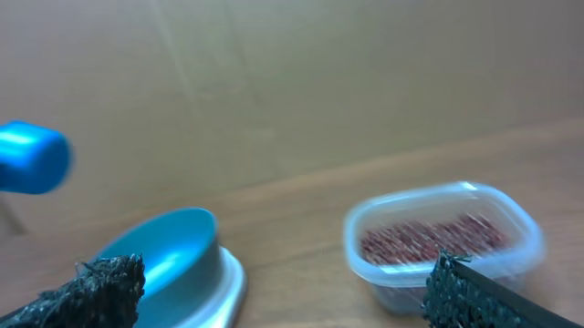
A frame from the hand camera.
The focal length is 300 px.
Prompt: left or right to line up w/ the round blue bowl at pixel <173, 240>?
Response: Left

